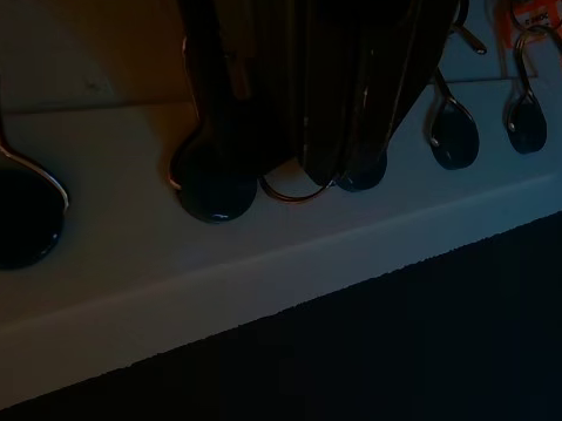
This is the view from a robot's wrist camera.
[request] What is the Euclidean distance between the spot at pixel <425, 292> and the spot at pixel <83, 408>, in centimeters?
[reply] Approximately 10.6 centimetres.
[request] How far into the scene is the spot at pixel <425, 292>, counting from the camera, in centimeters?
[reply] That's 15.1 centimetres.
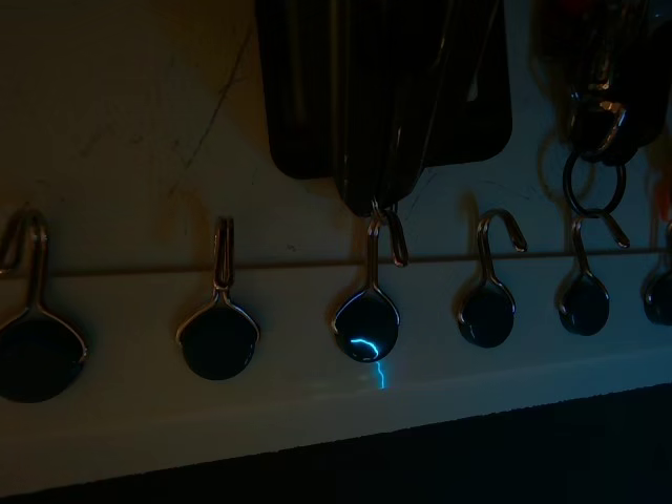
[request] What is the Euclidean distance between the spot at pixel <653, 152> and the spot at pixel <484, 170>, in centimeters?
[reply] Approximately 8.2 centimetres.
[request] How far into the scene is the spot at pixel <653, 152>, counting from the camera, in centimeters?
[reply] That's 16.4 centimetres.
